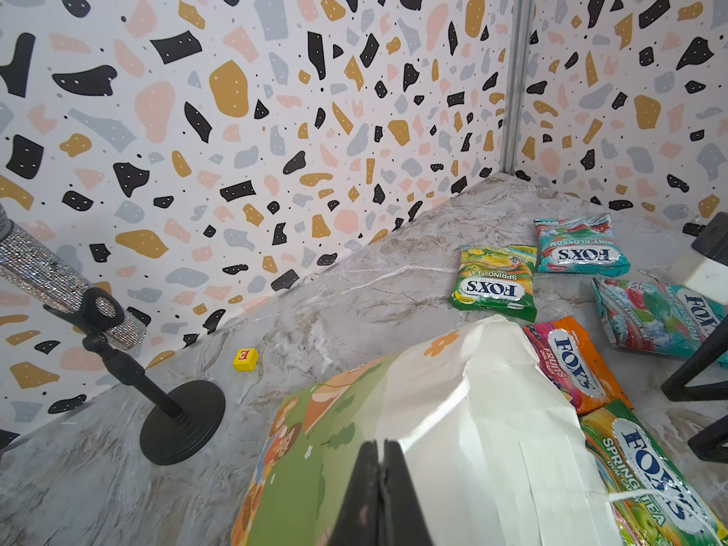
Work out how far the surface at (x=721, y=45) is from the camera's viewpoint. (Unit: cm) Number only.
45
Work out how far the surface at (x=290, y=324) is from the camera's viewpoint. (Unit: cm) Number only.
56
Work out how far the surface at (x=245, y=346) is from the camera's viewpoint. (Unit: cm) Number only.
54
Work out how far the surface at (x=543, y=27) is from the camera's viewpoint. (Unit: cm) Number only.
65
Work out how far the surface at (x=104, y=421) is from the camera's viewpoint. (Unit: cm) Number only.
49
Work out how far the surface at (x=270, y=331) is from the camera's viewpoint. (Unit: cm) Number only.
56
